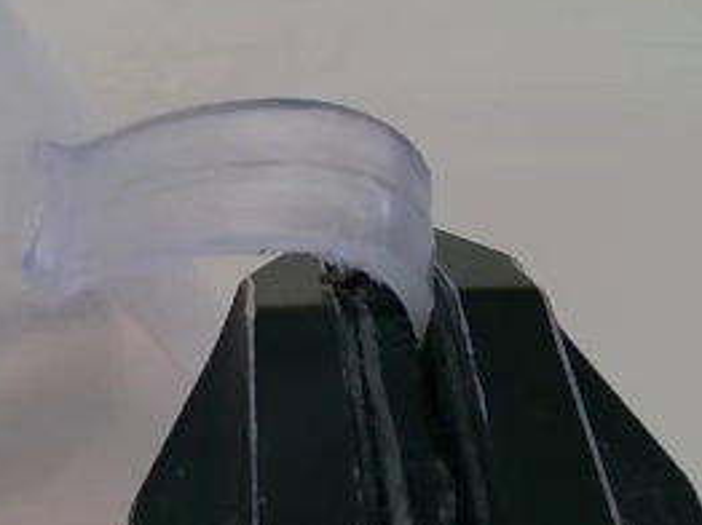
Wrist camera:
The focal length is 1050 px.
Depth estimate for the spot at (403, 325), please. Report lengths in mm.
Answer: about 73 millimetres
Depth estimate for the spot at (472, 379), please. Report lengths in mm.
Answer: about 67 millimetres
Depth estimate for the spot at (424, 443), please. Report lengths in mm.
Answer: about 65 millimetres
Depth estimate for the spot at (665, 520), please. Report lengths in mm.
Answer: about 62 millimetres
